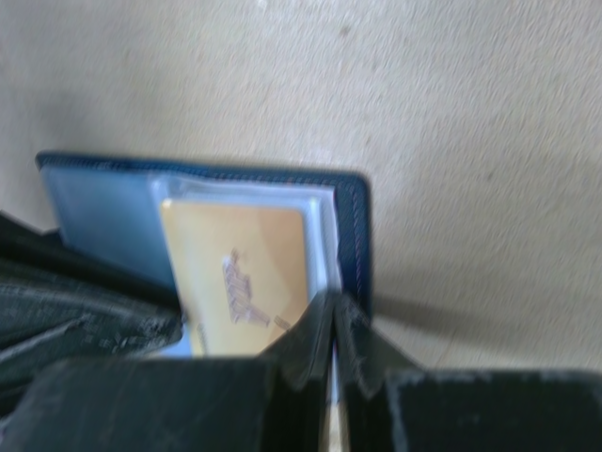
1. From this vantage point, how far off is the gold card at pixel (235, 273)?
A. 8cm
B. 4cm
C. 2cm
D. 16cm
D
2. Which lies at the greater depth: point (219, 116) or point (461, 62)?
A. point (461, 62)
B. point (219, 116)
B
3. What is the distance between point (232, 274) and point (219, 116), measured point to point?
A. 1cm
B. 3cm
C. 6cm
C
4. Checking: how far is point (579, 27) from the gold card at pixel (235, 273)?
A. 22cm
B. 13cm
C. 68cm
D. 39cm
B
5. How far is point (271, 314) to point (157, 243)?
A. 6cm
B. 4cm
A
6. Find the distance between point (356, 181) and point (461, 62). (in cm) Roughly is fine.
5cm.
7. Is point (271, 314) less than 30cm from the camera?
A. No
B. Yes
B
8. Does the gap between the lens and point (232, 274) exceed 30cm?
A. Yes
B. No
B
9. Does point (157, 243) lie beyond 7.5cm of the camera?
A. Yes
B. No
A
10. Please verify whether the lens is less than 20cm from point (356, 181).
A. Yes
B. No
A
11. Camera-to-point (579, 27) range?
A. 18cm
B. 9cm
B
